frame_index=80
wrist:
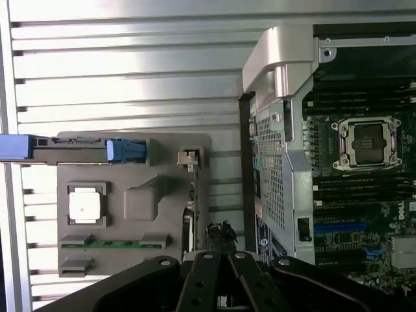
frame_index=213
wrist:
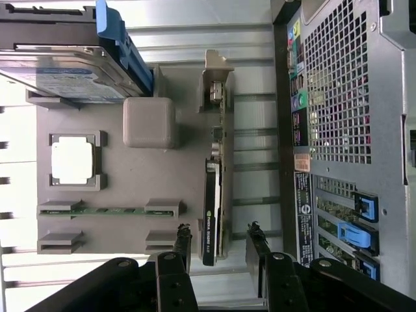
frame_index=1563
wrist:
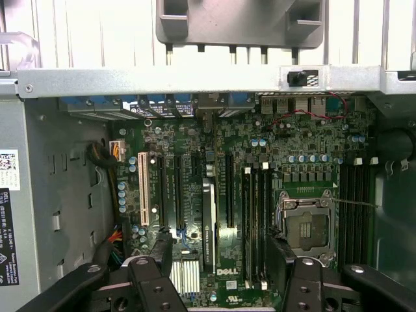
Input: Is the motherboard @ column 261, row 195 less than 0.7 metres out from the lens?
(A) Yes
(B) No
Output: (A) Yes
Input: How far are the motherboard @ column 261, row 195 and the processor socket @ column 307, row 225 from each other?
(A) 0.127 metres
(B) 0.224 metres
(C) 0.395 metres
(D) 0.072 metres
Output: (D) 0.072 metres
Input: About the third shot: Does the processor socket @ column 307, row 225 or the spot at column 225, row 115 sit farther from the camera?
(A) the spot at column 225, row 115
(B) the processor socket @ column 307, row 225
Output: (B) the processor socket @ column 307, row 225
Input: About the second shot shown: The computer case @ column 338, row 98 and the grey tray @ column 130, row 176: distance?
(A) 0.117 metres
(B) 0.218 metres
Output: (B) 0.218 metres
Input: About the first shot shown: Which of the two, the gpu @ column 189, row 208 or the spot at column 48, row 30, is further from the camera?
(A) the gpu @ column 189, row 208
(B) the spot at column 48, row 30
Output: (B) the spot at column 48, row 30
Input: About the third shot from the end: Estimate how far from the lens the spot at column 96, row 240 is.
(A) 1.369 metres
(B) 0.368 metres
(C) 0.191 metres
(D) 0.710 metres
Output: (B) 0.368 metres
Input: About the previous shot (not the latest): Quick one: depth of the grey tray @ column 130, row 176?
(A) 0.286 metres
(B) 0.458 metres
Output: (A) 0.286 metres
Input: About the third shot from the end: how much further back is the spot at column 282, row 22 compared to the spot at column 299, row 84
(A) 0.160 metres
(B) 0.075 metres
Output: (A) 0.160 metres
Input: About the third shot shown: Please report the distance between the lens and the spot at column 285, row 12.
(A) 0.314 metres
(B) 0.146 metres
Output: (A) 0.314 metres
